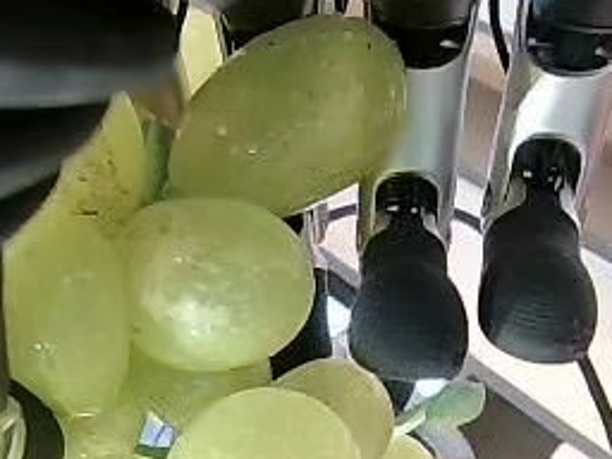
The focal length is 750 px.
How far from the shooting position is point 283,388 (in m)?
0.100

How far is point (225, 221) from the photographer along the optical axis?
10.3 centimetres

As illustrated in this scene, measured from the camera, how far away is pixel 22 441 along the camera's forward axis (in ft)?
0.295

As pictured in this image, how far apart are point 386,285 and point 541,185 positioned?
3.6cm

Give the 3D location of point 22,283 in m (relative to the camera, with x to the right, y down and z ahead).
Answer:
(-0.034, 0.007, 0.094)

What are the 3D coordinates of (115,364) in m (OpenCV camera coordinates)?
(-0.026, 0.018, 0.101)

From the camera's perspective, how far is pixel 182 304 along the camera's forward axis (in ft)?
0.326

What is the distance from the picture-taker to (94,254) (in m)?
0.101

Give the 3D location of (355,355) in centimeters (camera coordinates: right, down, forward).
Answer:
(0.9, 2.5, 14.9)

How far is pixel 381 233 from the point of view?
16.0cm

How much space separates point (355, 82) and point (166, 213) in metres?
0.038

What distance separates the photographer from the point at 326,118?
123mm

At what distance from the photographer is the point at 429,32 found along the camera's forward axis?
0.470 feet

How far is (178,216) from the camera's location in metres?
0.105

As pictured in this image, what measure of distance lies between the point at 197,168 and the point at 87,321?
0.098 feet

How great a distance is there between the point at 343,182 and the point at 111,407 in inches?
2.10

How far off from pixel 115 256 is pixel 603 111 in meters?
0.097
